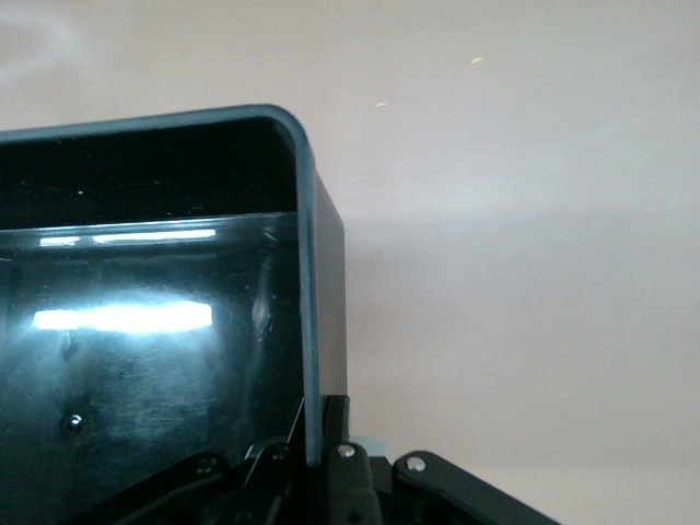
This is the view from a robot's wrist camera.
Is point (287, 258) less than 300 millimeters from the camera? yes
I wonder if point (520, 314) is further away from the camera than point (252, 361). yes
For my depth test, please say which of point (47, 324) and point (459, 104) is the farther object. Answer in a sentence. From the camera's viewpoint, the farther of point (47, 324) and point (459, 104) is point (459, 104).
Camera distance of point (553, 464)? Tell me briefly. The camera is separated from point (553, 464) by 480 millimeters.
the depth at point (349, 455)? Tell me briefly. Judging by eye, point (349, 455) is 115 millimeters from the camera.
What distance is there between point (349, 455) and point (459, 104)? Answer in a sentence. The segment joining point (349, 455) and point (459, 104) has a length of 429 millimeters.
